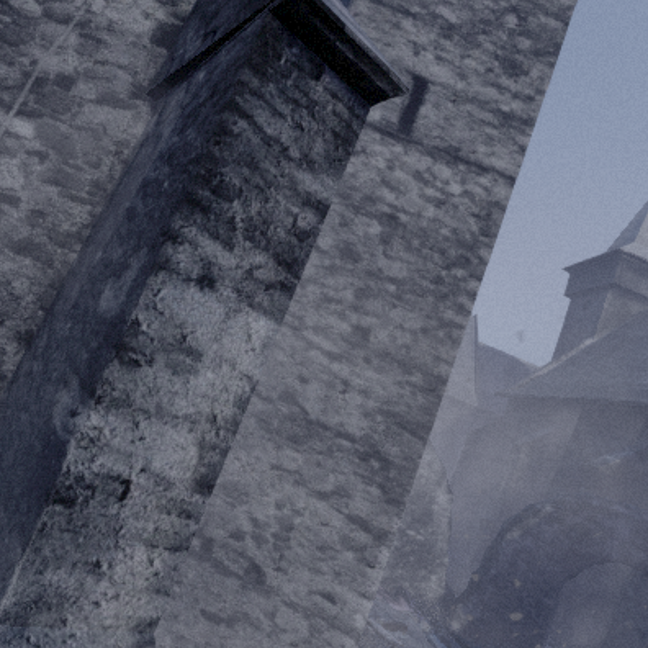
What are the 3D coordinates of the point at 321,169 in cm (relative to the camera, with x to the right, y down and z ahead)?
(-2, -67, 218)

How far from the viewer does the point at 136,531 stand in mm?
1897

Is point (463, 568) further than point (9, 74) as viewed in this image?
Yes

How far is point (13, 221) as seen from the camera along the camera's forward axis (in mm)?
2967

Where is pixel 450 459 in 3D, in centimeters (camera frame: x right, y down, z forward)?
(704, 751, 3252)

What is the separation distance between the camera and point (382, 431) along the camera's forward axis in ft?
18.3

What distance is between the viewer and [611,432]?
1826 cm

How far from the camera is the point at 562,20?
630 centimetres

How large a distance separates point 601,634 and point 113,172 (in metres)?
17.7

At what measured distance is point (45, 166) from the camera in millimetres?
3024

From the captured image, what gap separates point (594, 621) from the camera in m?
15.9

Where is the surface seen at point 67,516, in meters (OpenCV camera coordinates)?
(-0.84, 0.62, 1.71)

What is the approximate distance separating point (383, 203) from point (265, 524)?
3528 millimetres

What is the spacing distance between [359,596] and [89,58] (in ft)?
17.1

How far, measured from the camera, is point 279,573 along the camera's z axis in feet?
17.4

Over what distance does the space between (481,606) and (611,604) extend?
5.23 m

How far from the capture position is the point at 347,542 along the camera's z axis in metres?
5.43

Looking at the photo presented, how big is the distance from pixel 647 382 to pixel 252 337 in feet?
63.4

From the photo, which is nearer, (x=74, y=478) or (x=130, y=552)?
(x=74, y=478)

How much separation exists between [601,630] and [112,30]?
716 inches

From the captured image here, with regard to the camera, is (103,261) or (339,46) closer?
(339,46)

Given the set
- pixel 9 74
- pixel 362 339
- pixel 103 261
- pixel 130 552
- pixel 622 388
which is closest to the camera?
pixel 130 552

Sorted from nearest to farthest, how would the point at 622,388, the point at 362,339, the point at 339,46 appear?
the point at 339,46
the point at 362,339
the point at 622,388
